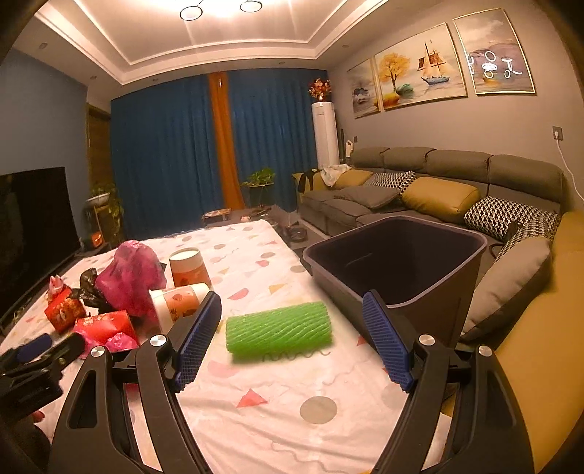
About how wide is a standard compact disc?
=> A standard compact disc is about 12 centimetres across.
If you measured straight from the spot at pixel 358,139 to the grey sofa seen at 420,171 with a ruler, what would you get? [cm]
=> 146.2 cm
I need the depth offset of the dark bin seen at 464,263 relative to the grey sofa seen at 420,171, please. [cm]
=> -158.5 cm
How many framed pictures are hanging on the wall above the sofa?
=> There are three framed pictures above the sofa.
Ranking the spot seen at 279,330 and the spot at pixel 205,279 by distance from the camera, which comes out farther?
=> the spot at pixel 205,279
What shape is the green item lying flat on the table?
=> Roughly rectangular
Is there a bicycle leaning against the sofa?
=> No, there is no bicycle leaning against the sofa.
